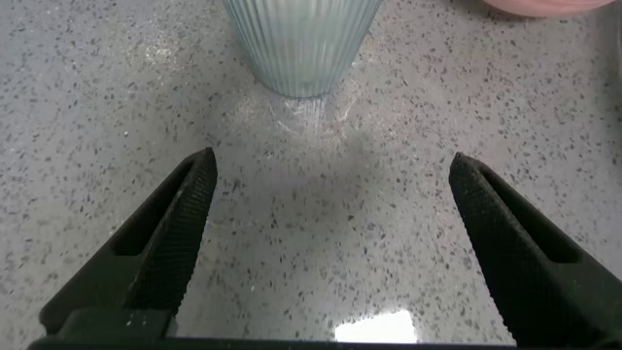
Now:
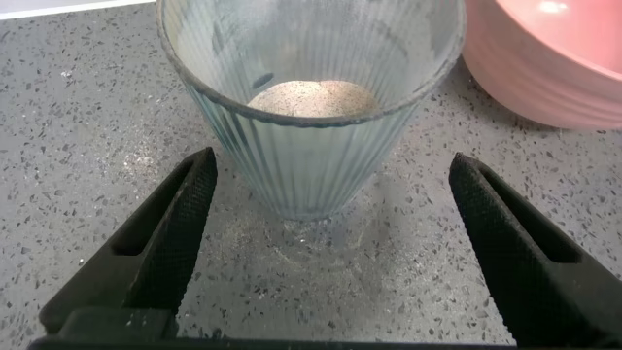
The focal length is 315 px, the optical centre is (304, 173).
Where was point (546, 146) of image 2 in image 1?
[512, 35]
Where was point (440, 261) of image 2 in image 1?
[409, 129]
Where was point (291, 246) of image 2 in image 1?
[291, 120]
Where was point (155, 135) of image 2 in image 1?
[170, 29]
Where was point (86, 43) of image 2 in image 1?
out of view
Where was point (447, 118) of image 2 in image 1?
[427, 9]
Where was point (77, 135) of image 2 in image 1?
[100, 31]
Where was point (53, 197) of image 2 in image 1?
[92, 85]
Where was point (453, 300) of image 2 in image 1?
[416, 158]
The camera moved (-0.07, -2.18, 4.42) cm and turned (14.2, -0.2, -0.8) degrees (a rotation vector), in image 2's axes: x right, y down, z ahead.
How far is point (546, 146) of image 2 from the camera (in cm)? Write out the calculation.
Match in image 1: (512, 35)
Lens distortion: small
With the camera's turn undone = (512, 35) rotated by (-14.2, 0.2, 0.8) degrees = (500, 123)
Disparity in x = 500 - 546 = -46 px
Pixels from centre = 500 - 304 = 196 px
Depth = (focal length * move right - pixels from centre * move ahead) / disparity = (315 * (-0.07) - 196 * 4.42) / (-46) = (-22.05 - 866.32) / (-46) = -888.37 / (-46) = 19.3 cm
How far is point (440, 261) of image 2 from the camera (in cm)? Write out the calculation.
Match in image 1: (409, 129)
Lens distortion: small
With the camera's turn undone = (409, 129) rotated by (-14.2, 0.2, 0.8) degrees = (410, 209)
Disparity in y = 209 - 261 = -52 px
Pixels from centre = 209 - 173 = 36 px
Depth = (focal length * move down - pixels from centre * move ahead) / disparity = (315 * (-2.18) - 36 * 4.42) / (-52) = (-686.7 - 159.12) / (-52) = -845.82 / (-52) = 16.3 cm
